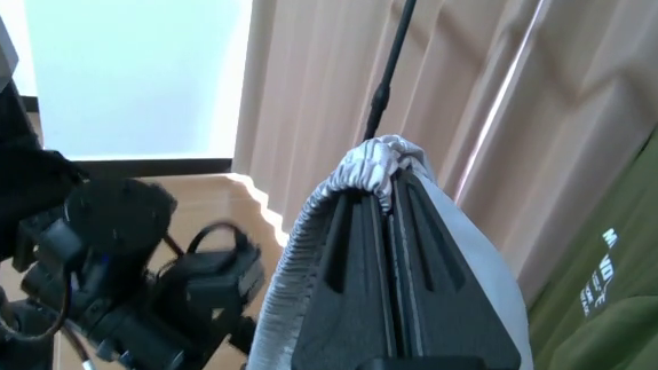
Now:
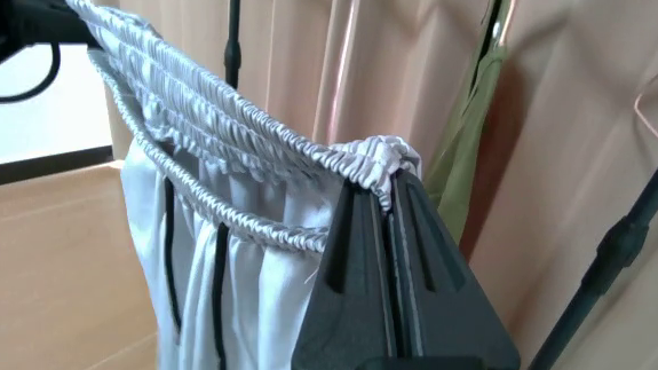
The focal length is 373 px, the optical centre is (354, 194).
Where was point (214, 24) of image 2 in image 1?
[362, 67]
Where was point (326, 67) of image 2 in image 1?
[470, 122]
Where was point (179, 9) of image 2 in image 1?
[331, 50]
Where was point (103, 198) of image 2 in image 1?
[218, 204]
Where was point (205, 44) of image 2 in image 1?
[348, 83]
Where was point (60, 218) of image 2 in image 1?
[180, 214]
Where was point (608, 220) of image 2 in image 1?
out of view
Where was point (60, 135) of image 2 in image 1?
[196, 142]
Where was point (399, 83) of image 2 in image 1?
[550, 150]
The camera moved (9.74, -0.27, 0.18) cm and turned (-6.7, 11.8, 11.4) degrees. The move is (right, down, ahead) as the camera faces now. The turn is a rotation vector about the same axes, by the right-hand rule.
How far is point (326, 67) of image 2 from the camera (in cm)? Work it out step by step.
Match in image 1: (470, 122)
Lens distortion: small
Corrected for the turn = (470, 122) rotated by (6.7, -11.8, -11.4) degrees = (372, 65)
Shift in x = 372 - 326 = 46 px
Pixels from centre = 372 - 354 = 18 px
Depth = (focal length * move right - pixels from centre * move ahead) / shift = (373 * 9.74 - 18 * 0.18) / 46 = (3633.02 - 3.24) / 46 = 3629.78 / 46 = 78.9 cm
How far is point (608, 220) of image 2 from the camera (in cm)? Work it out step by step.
Match in image 1: out of view, so can't triangulate
Depth by eye: about 55.4 cm
